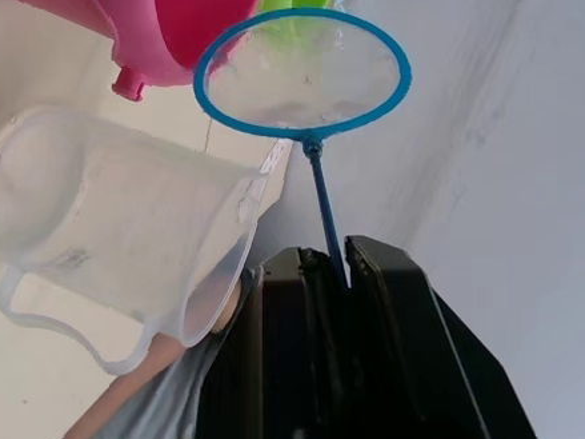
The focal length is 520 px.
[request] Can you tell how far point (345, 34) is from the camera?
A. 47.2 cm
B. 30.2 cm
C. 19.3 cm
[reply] C
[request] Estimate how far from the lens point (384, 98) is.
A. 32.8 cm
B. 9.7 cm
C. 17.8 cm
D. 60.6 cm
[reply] C
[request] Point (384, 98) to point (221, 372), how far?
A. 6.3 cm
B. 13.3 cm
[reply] B
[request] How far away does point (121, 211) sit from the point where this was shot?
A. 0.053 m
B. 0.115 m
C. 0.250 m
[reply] C
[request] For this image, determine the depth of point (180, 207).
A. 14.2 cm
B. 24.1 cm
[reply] B
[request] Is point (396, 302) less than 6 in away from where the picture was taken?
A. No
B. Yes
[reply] B
